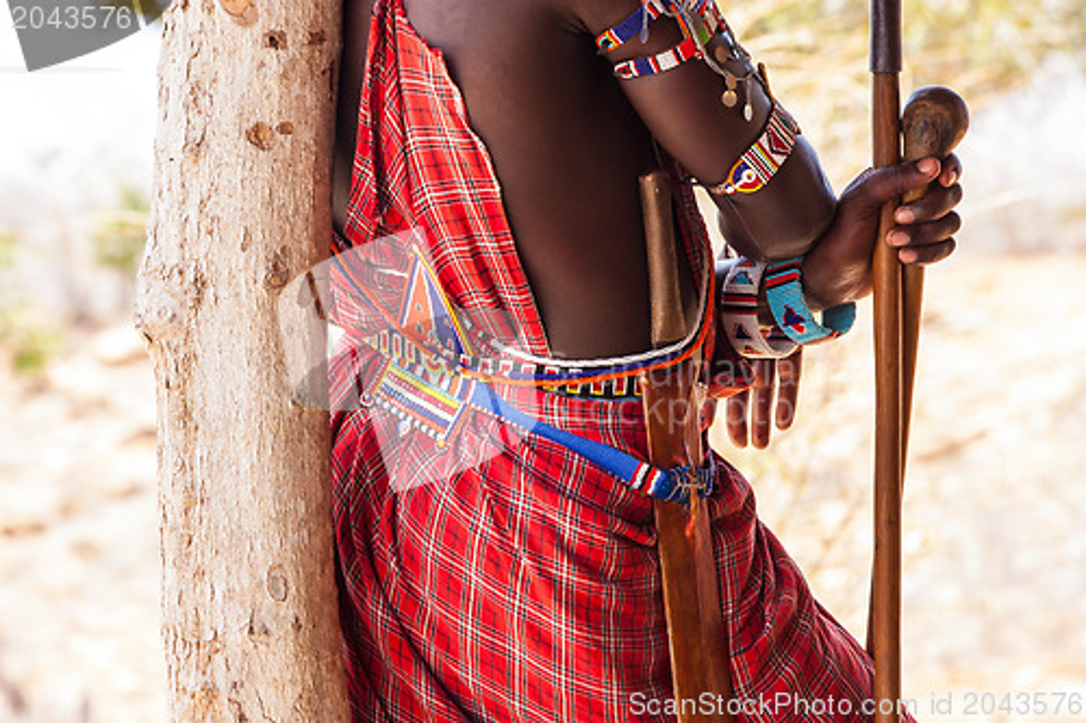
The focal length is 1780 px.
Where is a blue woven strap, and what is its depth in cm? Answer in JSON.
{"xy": [604, 454], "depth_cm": 122.2}
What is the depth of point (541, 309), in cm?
119.7
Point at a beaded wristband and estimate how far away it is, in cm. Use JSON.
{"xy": [748, 315], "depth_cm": 132.6}
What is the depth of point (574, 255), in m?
1.176
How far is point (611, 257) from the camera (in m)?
1.186
